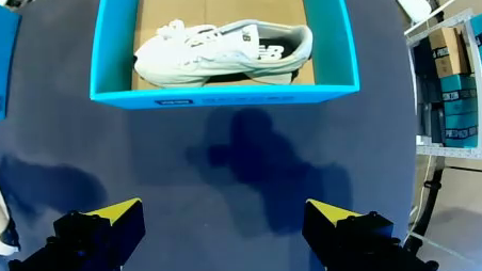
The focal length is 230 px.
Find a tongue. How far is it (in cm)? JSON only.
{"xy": [244, 40], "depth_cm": 30.4}
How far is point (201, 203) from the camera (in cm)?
39.8
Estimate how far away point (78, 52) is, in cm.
40.0
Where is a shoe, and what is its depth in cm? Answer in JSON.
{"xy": [182, 57], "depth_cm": 32.0}
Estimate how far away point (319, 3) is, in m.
0.35
